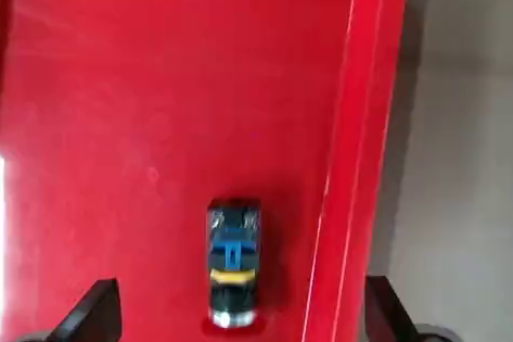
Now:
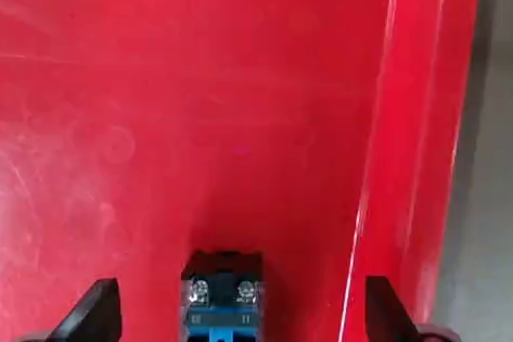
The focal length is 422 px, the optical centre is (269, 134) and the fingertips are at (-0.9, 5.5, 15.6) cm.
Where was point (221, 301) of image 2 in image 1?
[232, 224]
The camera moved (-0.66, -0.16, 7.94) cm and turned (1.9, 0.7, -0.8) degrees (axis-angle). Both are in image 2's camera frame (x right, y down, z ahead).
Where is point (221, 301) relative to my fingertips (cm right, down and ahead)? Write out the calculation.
Same point in image 1: (232, 224)
Lens distortion: small
With the camera's turn undone = (232, 224) rotated by (-1.9, -0.7, 0.8) degrees = (225, 238)
Shift in y = 238 − 301 = -63 px
Pixels from centre = 238 − 134 = 104 px
Depth = (focal length × move down − pixels from centre × move ahead) ÷ shift = (422 × (-0.16) − 104 × 7.94) ÷ (-63) = (-67.52 − 825.76) ÷ (-63) = -893.28 ÷ (-63) = 14.2 cm
Right of the camera = (x − centre x) × depth ÷ focal length = (221 − 269) × 14.2 ÷ 422 = -1.6 cm
Down from the camera = (y − centre y) × depth ÷ focal length = (301 − 134) × 14.2 ÷ 422 = 5.6 cm
From the fingertips = (right, down, depth) − fingertips = (-1.6, 5.6, 14.2) − (-0.9, 5.5, 15.6) = (-0.7, 0.1, -1.4) cm
Is that point where the fingertips would close? yes
